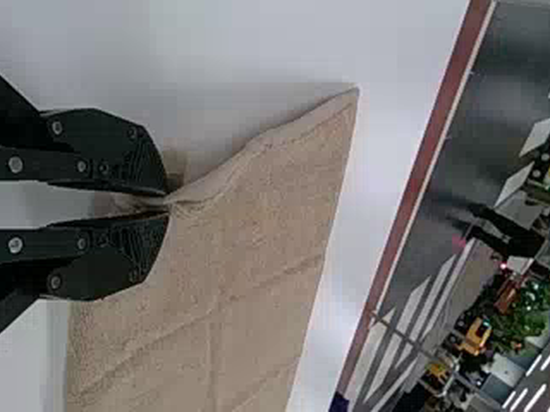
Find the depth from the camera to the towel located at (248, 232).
Somewhere near 33.0 cm.
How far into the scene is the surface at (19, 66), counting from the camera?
It's 16.8 cm away.
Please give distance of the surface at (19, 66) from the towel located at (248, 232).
Estimated: 20.4 cm.
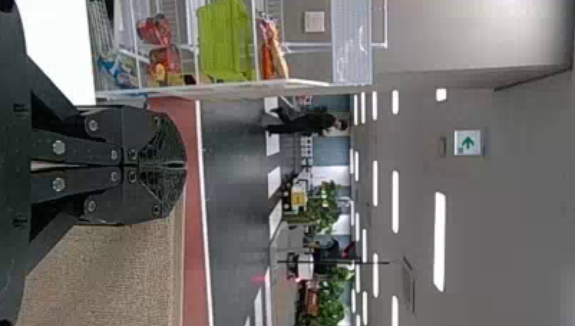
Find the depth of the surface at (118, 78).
Somewhere near 147.9 cm.
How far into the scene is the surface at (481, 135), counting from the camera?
It's 281.2 cm away.
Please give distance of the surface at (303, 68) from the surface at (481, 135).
Estimated: 188.6 cm.
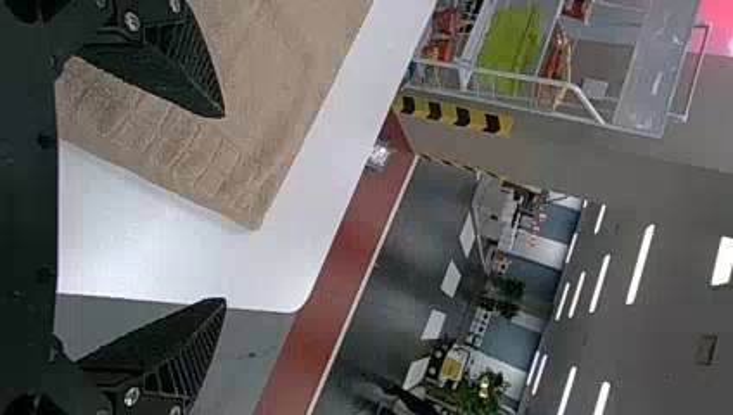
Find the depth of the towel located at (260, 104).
Somewhere near 38.2 cm.
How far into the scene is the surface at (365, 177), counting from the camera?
It's 259.4 cm away.
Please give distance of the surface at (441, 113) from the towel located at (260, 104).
Estimated: 219.6 cm.
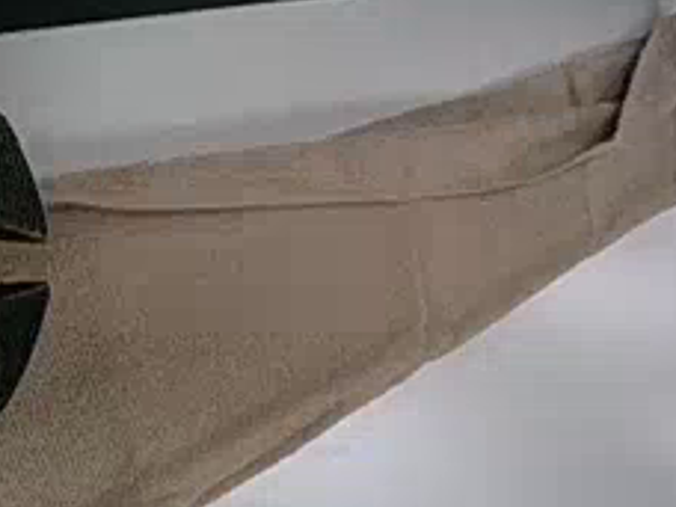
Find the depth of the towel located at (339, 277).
Somewhere near 34.3 cm.
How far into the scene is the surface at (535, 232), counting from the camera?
It's 46.2 cm away.
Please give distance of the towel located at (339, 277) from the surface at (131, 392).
Estimated: 12.6 cm.
